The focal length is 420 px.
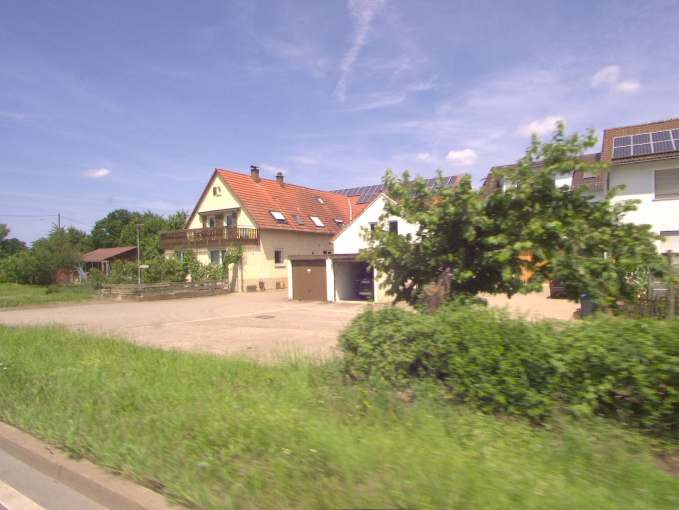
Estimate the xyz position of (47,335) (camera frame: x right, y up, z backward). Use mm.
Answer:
(-6059, -1616, -9052)

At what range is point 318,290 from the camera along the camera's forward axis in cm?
2334

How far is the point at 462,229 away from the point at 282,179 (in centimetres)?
3427

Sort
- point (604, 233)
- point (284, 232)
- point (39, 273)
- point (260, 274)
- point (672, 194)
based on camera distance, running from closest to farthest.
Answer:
point (604, 233) → point (672, 194) → point (260, 274) → point (284, 232) → point (39, 273)

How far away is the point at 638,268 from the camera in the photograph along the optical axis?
4.96 m

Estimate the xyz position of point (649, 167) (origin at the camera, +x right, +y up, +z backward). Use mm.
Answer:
(14752, 4004, -18968)

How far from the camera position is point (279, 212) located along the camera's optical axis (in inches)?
1360

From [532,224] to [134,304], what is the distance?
20898 mm

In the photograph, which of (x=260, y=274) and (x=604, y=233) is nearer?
(x=604, y=233)

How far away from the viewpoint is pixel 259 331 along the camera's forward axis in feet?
43.0

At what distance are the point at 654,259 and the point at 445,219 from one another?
2792 millimetres

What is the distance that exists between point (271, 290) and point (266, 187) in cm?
1002

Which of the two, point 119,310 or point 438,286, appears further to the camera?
point 119,310

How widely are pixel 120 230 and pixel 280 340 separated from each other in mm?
81278

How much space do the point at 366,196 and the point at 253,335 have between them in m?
36.3

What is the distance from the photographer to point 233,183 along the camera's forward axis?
3398cm

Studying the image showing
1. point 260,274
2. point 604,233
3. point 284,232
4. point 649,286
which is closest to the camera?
point 604,233

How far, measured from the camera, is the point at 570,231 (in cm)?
587

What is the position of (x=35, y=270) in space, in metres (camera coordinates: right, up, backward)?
(-27.79, -1.36, -40.14)

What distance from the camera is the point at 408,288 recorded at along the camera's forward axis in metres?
7.70

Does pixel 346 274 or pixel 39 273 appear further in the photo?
pixel 39 273

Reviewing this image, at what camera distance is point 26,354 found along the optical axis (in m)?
6.31

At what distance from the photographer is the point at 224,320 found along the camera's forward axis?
52.8ft
